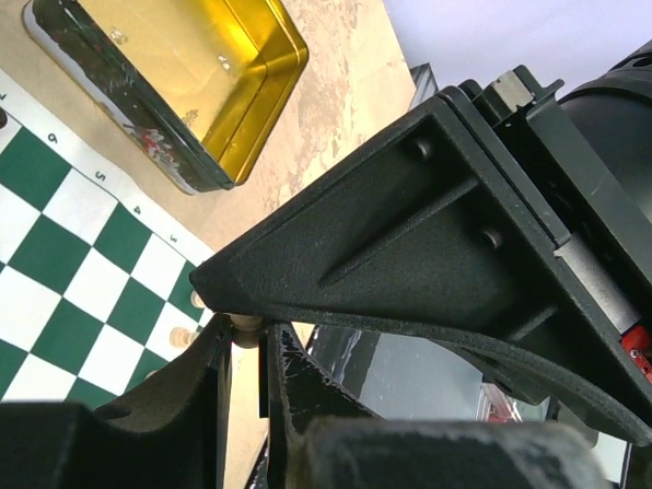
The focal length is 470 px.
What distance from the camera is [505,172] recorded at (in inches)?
4.77

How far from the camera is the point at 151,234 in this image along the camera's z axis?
1.097 ft

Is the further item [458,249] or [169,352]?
[169,352]

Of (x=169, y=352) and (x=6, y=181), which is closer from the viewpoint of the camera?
(x=6, y=181)

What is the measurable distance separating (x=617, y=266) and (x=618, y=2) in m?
0.69

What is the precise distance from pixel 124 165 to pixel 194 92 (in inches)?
3.67

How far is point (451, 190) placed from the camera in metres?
0.12

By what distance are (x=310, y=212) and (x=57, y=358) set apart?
0.750ft

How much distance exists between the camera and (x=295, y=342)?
0.12 metres

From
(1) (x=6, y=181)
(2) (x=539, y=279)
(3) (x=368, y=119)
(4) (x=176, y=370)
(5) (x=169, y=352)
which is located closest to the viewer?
(4) (x=176, y=370)

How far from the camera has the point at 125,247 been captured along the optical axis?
316mm

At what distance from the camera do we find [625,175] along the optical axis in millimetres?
135

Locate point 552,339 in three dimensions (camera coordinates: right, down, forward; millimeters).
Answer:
(60, 25, 131)

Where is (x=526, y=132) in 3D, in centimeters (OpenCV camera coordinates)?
(5.0, -2.8, 12.4)

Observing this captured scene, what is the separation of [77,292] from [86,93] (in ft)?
0.43

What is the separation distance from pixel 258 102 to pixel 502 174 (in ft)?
1.07

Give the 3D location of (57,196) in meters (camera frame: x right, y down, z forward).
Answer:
(-0.167, -0.030, 0.277)

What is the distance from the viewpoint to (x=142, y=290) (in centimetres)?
32.6

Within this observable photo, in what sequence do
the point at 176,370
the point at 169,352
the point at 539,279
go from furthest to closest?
the point at 169,352 > the point at 539,279 > the point at 176,370

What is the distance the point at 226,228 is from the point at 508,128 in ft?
1.00

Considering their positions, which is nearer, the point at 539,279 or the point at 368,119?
the point at 539,279

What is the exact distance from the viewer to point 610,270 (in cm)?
13.0

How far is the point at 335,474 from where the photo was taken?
31 mm
